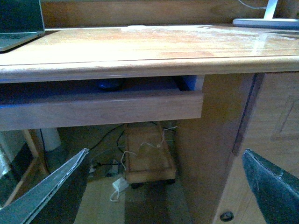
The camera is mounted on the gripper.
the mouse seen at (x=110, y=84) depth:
305 mm
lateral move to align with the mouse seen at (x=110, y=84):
72 mm to the left
